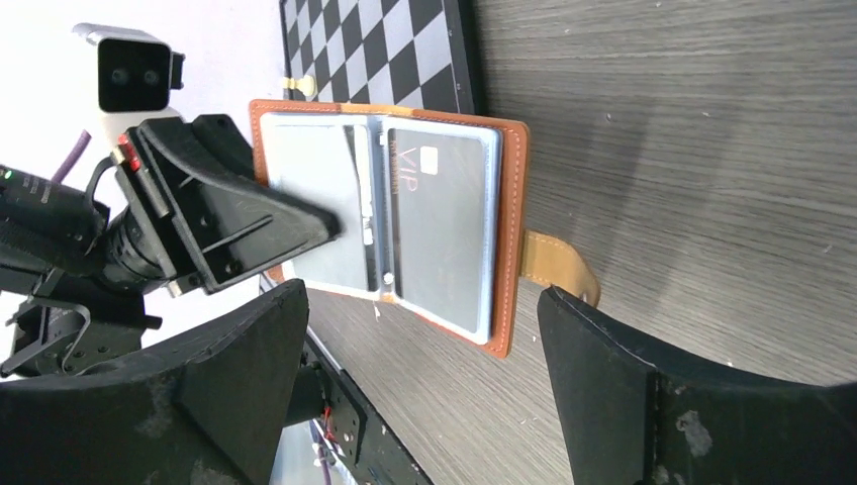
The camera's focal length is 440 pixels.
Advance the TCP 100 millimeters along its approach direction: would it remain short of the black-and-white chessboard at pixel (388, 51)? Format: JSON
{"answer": true}
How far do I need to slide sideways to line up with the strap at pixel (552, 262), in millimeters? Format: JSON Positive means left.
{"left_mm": -51}
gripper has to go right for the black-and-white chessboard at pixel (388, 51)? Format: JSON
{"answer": false}
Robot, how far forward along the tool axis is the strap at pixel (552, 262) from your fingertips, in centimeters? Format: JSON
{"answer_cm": 2}
